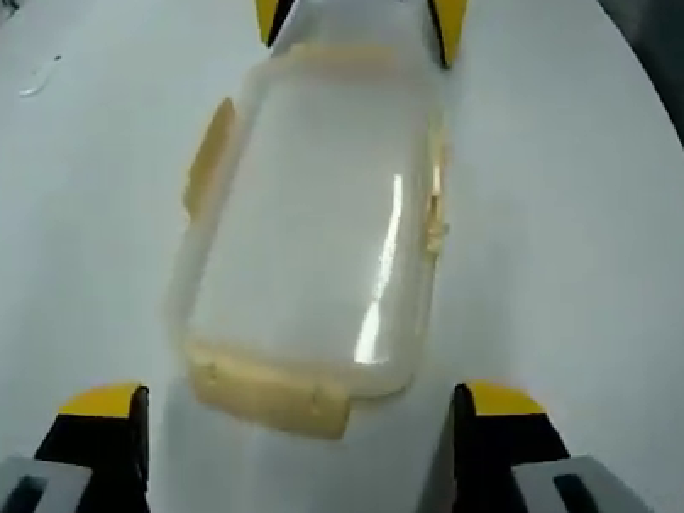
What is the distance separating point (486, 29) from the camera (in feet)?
0.664

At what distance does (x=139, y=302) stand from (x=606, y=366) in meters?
0.223

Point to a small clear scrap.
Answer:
(39, 77)

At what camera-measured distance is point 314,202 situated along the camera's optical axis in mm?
166

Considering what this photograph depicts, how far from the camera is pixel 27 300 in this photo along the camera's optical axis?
165mm

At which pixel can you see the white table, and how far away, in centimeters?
(39, 251), 17.7 centimeters

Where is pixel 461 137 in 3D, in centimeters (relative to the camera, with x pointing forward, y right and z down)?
(17.1, 6.2, -6.0)

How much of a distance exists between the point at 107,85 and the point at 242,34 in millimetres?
127

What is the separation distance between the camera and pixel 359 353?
140 mm

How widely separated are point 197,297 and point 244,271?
26 millimetres

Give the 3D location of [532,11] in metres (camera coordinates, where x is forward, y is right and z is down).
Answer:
(0.210, 0.161, -0.193)

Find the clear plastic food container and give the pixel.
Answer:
(317, 232)

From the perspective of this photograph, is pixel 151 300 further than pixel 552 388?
Yes

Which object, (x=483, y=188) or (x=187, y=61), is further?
(x=187, y=61)

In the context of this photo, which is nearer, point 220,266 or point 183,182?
point 220,266

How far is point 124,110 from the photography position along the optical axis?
0.697ft

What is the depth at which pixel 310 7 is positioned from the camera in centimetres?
23.0

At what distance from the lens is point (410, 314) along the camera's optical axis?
0.143 meters

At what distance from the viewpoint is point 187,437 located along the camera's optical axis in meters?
0.133

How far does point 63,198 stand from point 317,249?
18.6 cm
